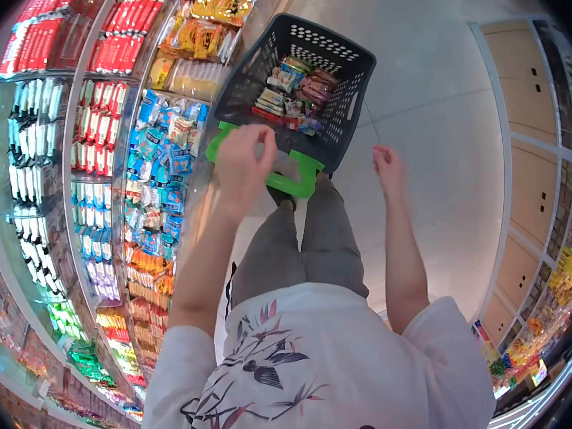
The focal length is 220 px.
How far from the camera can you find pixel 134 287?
955 millimetres

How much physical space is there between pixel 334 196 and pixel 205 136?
48.7 centimetres

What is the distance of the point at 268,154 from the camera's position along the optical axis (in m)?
0.309

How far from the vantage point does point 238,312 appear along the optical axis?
390mm

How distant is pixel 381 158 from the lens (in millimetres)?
439

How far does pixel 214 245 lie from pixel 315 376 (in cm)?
23.3

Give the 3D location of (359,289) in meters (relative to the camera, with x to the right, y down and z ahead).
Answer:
(0.170, 0.171, 0.463)

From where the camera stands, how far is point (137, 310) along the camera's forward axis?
3.155 ft

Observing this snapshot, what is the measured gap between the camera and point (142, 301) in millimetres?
955

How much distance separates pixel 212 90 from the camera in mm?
623

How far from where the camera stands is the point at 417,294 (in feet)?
1.059

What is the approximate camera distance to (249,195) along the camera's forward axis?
31.6 centimetres

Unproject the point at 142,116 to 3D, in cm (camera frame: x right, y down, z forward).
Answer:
(-47.3, -32.8, 56.1)

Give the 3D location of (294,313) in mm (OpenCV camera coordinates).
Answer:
(12, 146, 302)
